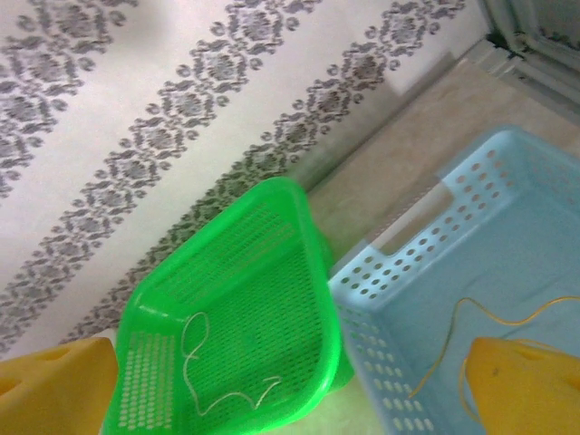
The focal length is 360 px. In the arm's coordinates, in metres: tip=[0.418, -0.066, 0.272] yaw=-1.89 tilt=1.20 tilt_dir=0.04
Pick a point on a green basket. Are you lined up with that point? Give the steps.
Green basket: pixel (318, 263)
Going straight down, the gripper lands at: (534, 425)
Gap right in the image ~ -0.111 m
Gap up in the image ~ 0.131 m
Image right, in the arm's axes = (cos(yaw), sin(yaw)) = (cos(-1.89), sin(-1.89)) = (-0.314, -0.949)
Image up, in the arm's axes = (-sin(yaw), cos(yaw)) = (0.949, -0.314)
Move = gap right * image right + gap up * image up = -0.111 * (-0.314, -0.949) + 0.131 * (0.949, -0.314) = (0.159, 0.064) m
New position = tip + move = (0.418, -0.066) + (0.159, 0.064) = (0.577, -0.002) m
Length of the move = sqrt(0.159**2 + 0.064**2) = 0.171 m
Lined up (within 0.02 m)? 0.171 >= 0.02, so no
